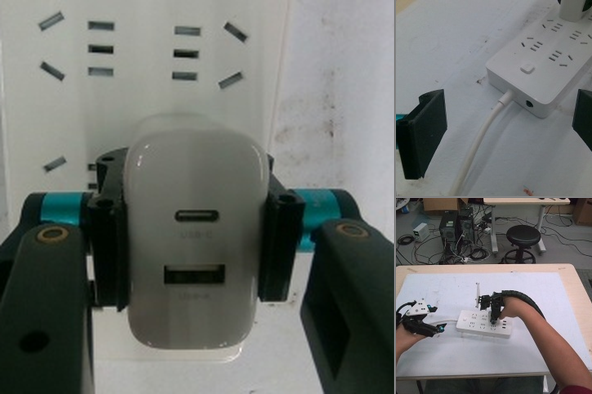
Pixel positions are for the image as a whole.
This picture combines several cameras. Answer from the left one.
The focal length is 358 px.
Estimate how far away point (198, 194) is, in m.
0.09
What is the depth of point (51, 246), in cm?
7.2
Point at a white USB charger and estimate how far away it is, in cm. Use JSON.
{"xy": [194, 246], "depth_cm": 8.9}
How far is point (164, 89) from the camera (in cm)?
10.8
